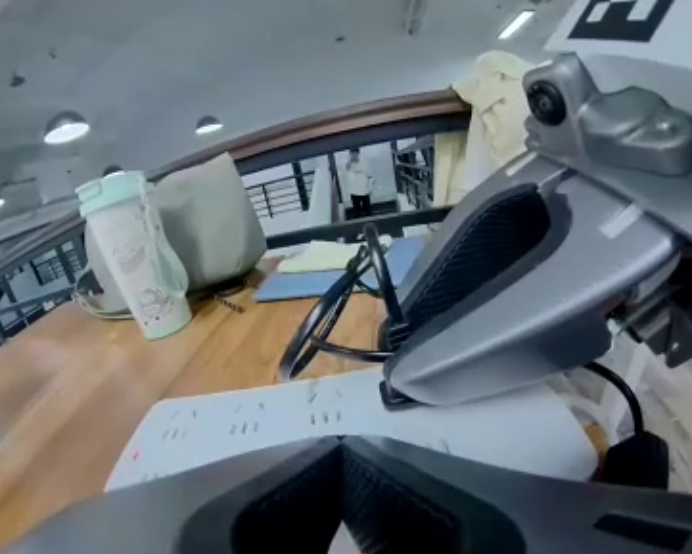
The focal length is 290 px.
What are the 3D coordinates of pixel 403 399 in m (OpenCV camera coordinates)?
(0.026, 0.056, 0.123)

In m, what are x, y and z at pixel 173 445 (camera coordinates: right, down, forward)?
(-0.089, 0.086, 0.122)

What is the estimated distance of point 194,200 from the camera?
0.377 meters

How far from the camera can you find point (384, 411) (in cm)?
12.5

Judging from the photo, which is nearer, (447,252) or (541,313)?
(541,313)

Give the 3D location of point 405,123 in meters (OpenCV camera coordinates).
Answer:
(0.109, -0.285, 0.498)

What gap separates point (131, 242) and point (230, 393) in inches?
8.82

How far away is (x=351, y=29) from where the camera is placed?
12.274 feet

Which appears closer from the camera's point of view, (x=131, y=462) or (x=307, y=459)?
(x=307, y=459)

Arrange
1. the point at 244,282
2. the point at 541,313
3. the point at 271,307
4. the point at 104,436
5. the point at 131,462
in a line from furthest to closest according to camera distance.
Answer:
the point at 244,282, the point at 271,307, the point at 104,436, the point at 131,462, the point at 541,313

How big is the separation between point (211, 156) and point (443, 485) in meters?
0.663

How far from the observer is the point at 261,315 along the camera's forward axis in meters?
0.318

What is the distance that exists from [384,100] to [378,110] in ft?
0.080

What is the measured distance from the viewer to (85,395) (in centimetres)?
21.9

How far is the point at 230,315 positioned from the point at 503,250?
0.995ft

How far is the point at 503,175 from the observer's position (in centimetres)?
12.4

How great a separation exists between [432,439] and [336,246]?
0.358 meters

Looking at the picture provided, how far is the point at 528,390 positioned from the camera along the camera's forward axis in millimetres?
115

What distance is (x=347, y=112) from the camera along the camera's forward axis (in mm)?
508

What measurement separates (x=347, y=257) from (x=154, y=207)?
9.78 inches

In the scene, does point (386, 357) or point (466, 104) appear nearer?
point (386, 357)

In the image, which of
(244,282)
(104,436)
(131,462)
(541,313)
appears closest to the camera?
(541,313)

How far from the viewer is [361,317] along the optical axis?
0.269 meters
